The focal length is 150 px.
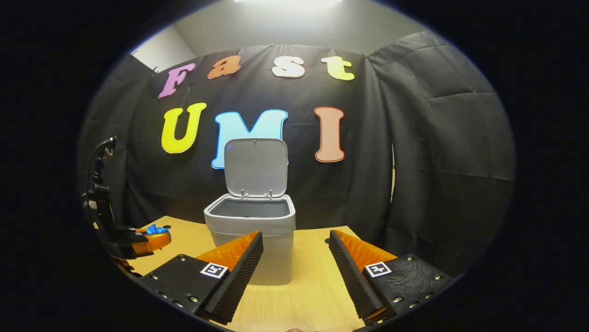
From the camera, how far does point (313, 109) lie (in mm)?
654

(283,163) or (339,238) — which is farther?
(283,163)

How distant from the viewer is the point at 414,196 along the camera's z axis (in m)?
0.514

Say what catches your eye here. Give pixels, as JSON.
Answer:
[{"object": "blue paper", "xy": [153, 229]}]

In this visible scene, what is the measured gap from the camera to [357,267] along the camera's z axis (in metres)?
0.073

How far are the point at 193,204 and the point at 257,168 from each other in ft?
1.693

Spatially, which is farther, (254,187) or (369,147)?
(369,147)

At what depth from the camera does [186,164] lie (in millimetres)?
591

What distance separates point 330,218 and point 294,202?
23.3 centimetres

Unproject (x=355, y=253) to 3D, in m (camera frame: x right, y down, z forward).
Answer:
(0.048, 0.076, 0.093)

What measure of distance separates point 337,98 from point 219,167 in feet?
2.300

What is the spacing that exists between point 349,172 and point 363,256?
67.8 centimetres

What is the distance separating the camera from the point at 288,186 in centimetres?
66.3

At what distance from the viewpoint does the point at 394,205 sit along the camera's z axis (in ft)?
2.031

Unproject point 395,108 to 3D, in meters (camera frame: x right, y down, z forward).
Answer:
(0.514, -0.365, 0.575)

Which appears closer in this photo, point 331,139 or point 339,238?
point 339,238

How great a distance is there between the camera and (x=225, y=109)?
1.992 feet

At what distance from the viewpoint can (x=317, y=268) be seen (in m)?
0.375
